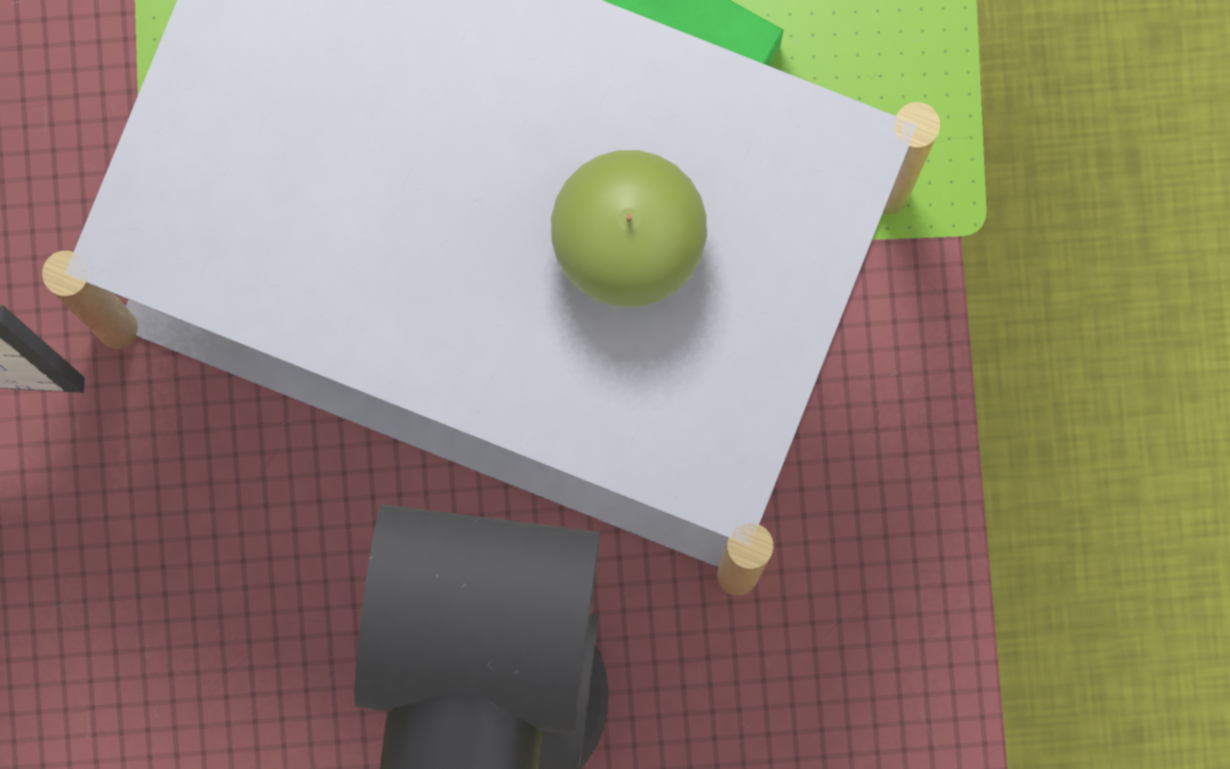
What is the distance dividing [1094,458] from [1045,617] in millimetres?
109

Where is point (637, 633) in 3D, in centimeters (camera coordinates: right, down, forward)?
(1.2, 13.0, 255.0)

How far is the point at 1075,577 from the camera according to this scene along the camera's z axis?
3186 millimetres

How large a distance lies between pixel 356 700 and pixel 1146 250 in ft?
4.227

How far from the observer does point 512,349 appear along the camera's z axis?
2315mm

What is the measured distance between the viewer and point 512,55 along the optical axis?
2.328m

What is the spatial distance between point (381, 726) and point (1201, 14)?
94.2cm

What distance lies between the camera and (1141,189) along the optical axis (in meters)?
3.209

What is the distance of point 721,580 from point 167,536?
0.292 metres

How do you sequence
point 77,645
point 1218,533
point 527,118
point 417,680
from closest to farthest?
point 417,680, point 527,118, point 77,645, point 1218,533

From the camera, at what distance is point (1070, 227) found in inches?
126.27

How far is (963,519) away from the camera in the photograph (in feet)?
8.384

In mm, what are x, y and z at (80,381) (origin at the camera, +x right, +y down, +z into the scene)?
(-267, -2, 2452)

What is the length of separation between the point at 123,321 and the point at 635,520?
286 millimetres

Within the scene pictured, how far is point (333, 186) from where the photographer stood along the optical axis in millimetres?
2323

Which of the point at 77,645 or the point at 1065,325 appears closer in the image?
the point at 77,645

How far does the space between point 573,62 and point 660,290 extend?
0.427ft

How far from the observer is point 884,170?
232.3cm

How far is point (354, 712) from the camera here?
254.6cm

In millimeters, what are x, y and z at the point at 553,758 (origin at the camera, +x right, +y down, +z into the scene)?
(-29, 181, 2370)

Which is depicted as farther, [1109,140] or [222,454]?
[1109,140]

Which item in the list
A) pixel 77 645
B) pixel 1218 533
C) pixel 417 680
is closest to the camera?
pixel 417 680

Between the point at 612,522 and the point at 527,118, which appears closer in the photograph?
the point at 527,118
